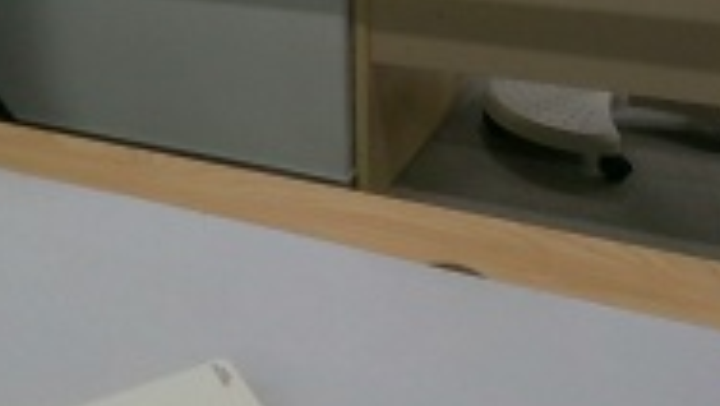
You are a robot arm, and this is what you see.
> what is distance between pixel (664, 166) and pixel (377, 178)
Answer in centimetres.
66
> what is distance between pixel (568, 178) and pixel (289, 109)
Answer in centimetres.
64
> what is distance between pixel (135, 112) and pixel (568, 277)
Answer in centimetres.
155
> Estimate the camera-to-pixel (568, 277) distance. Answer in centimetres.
47
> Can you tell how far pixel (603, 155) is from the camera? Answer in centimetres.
189
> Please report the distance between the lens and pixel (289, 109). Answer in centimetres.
172
